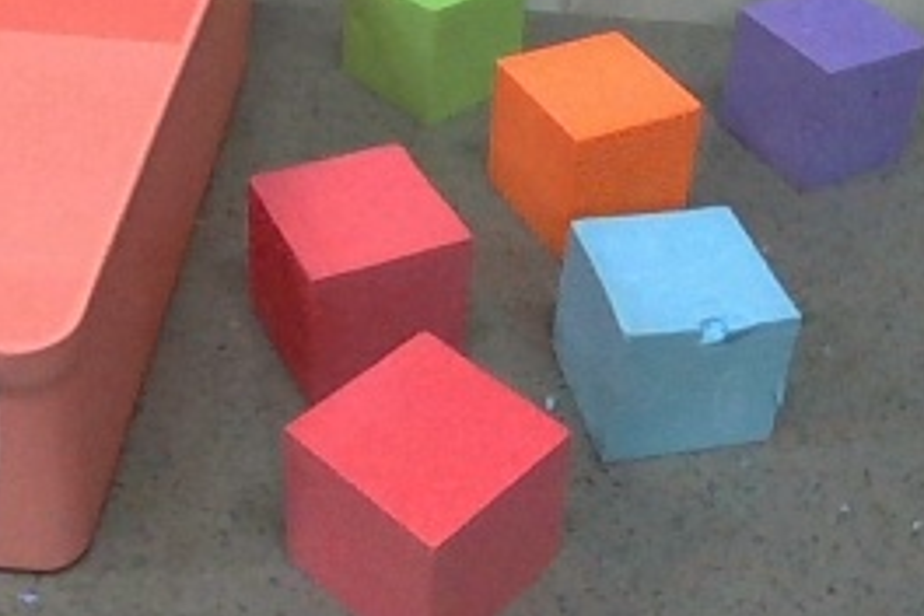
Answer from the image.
| breadth of the block located at column 425, row 477 (inches) | 3.2 |
| the block located at column 425, row 477 camera distance (inches) | 14.9 |
